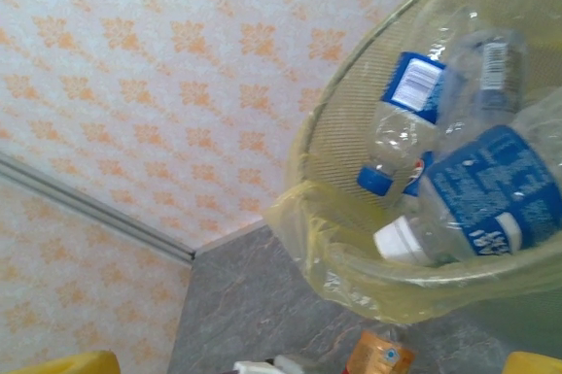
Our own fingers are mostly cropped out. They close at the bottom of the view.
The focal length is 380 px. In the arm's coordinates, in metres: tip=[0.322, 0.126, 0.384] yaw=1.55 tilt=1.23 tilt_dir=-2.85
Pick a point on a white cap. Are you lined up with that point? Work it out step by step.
White cap: at (402, 242)
Spot straight below the gripper: below the picture
Offset right in the picture ≈ -0.010 m
Offset up in the picture ≈ 0.092 m
Picture right, in the arm's axes = (cos(yaw), sin(yaw)) = (cos(1.55), sin(1.55)) = (0.021, 1.000)
Picture up, in the arm's axes = (-sin(yaw), cos(yaw)) = (-1.000, 0.021)
Move = offset right × picture right + offset up × picture up = -0.010 × (0.021, 1.000) + 0.092 × (-1.000, 0.021) = (-0.092, -0.008) m
Target = tip + move = (0.322, 0.126) + (-0.092, -0.008) = (0.230, 0.118) m
Length of the move = √((-0.092)² + (-0.008)²) = 0.092 m
Lined up (within 0.02 m)? 0.092 ≥ 0.02, so no
